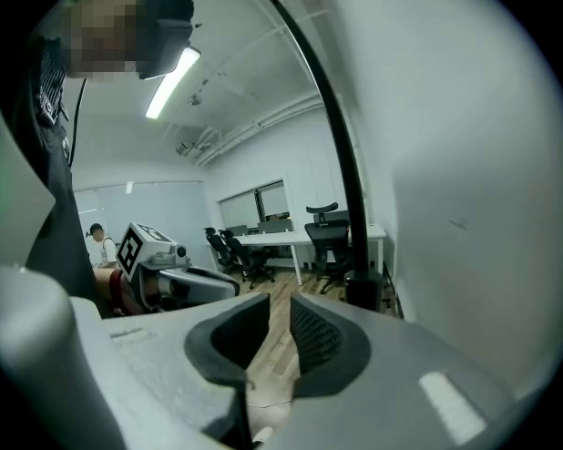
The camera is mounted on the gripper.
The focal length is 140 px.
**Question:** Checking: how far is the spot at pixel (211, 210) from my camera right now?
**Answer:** 3377 millimeters

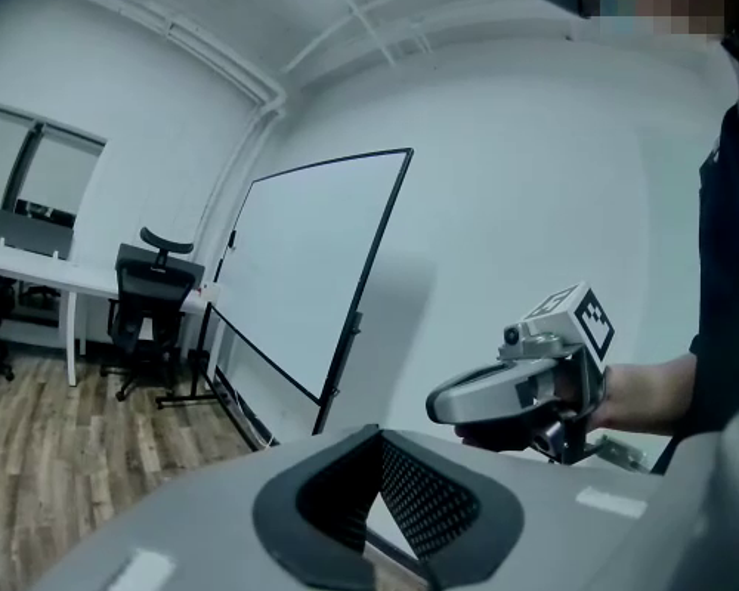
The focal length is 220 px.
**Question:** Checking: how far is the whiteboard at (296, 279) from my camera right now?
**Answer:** 761 millimeters

